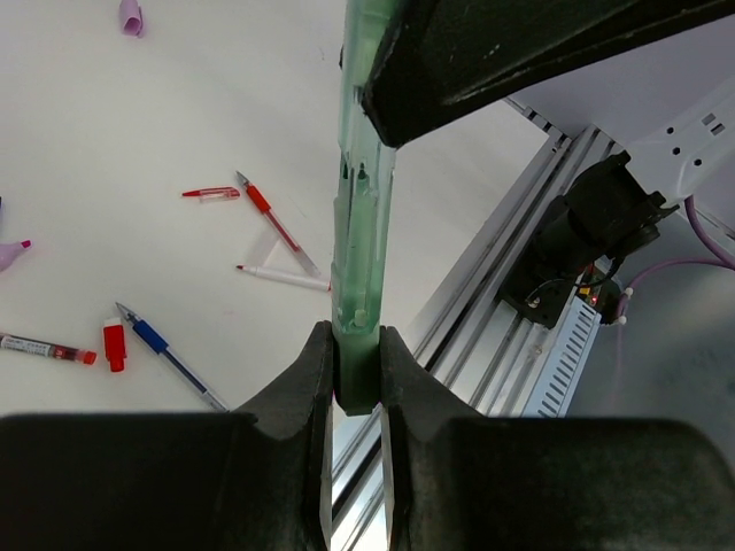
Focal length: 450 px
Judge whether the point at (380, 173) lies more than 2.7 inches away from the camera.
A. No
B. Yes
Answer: B.
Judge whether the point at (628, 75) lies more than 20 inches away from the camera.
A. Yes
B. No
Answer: A.
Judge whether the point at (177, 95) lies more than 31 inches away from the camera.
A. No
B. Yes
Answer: A.
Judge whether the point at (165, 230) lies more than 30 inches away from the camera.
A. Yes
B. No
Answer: B.
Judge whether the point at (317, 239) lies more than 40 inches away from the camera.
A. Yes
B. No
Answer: B.
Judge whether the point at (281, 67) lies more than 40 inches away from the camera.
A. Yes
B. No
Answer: B.
